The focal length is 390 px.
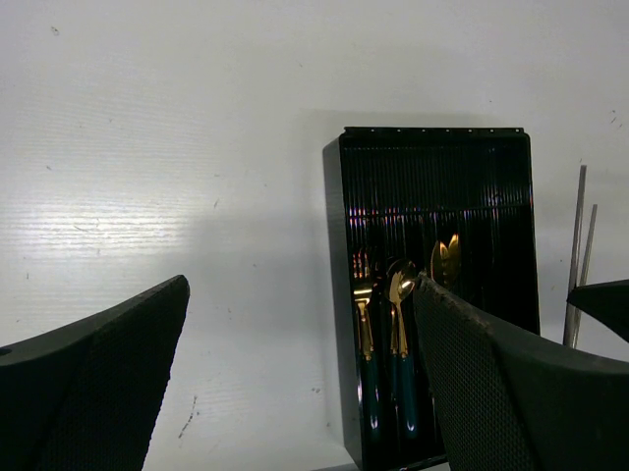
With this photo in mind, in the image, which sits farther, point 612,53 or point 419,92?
point 612,53

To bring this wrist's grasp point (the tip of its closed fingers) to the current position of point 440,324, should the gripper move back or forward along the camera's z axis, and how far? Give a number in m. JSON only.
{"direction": "back", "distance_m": 0.037}

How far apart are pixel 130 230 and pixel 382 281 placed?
0.24m

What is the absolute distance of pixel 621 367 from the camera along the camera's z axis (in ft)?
0.21

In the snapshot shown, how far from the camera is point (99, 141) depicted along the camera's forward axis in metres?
0.33

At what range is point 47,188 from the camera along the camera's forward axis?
0.32 meters

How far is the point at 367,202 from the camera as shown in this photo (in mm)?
393

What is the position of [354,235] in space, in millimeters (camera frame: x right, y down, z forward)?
(39, -3, 375)

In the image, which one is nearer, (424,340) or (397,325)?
(424,340)

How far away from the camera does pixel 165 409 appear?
350mm

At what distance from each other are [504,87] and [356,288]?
306mm

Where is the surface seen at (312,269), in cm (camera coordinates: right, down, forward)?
(-0.2, 3.0, 38.9)

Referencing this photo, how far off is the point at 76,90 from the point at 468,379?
372mm

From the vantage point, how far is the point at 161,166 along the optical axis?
1.138 feet

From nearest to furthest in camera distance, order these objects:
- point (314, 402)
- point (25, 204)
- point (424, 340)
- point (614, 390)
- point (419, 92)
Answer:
point (614, 390) → point (424, 340) → point (25, 204) → point (314, 402) → point (419, 92)

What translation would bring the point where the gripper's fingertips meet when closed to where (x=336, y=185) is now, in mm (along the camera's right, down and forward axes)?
(27, -66, 210)

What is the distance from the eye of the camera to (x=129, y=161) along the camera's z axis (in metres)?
0.34

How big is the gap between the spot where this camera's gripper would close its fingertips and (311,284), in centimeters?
24.1

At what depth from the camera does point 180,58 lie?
0.35 metres

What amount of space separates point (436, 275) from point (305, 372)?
0.17 m

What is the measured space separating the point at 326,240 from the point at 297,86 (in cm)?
15.6

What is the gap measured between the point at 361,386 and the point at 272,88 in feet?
0.96

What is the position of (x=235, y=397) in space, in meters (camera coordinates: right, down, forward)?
(-0.076, 0.152, 0.368)

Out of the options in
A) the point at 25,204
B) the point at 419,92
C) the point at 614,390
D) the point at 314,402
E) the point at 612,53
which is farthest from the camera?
the point at 612,53

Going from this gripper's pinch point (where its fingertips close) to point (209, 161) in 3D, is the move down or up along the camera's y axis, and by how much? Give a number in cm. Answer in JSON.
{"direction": "up", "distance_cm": 8.9}

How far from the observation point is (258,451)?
375mm

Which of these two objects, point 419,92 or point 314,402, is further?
point 419,92
